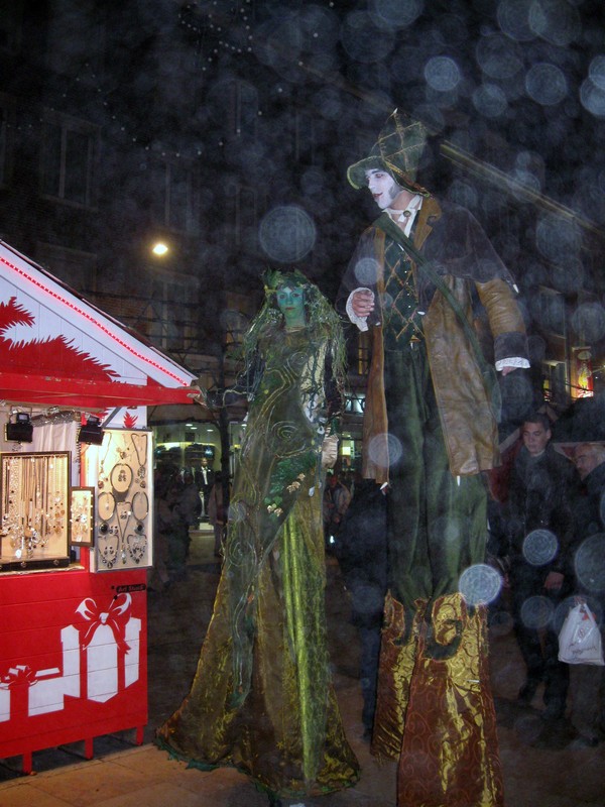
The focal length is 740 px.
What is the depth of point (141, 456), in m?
4.879
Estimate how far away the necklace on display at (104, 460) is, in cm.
472.7
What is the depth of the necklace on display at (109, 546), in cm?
458.2
